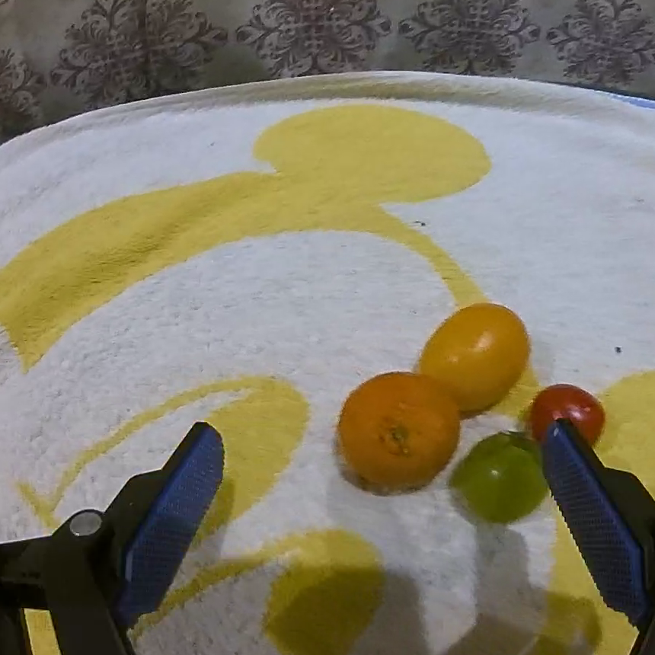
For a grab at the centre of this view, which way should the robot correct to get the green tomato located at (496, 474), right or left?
right
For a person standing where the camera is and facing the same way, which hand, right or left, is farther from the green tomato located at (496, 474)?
left
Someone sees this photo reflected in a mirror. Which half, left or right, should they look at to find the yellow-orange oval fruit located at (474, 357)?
left
